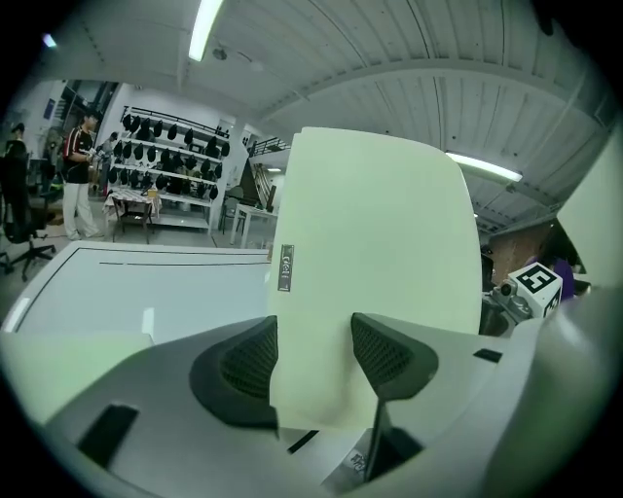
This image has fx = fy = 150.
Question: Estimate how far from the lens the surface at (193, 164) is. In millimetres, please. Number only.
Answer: 1943

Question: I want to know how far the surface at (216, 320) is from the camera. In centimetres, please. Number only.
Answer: 22.3

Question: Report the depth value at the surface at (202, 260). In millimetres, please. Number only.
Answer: 376

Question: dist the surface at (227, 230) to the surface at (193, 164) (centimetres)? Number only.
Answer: 165.5

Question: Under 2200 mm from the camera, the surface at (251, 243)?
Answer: no

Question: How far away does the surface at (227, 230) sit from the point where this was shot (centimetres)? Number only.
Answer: 323.3

